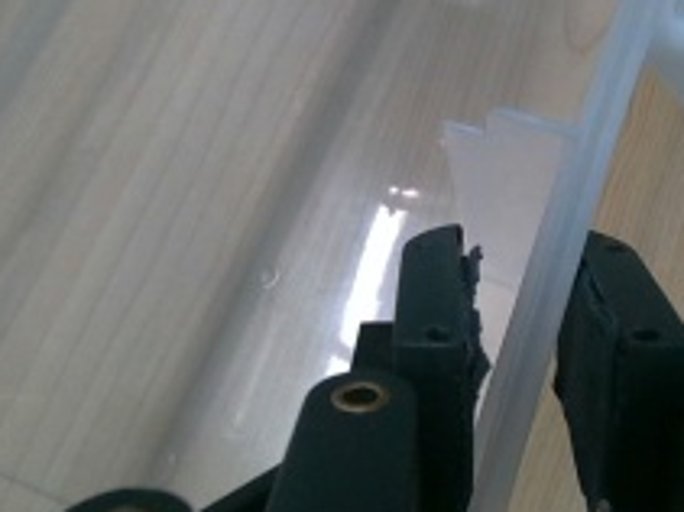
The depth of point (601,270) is 9 cm.
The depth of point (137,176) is 21 cm.
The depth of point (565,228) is 8 cm.
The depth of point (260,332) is 19 cm.
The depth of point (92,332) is 20 cm.
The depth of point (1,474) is 19 cm.
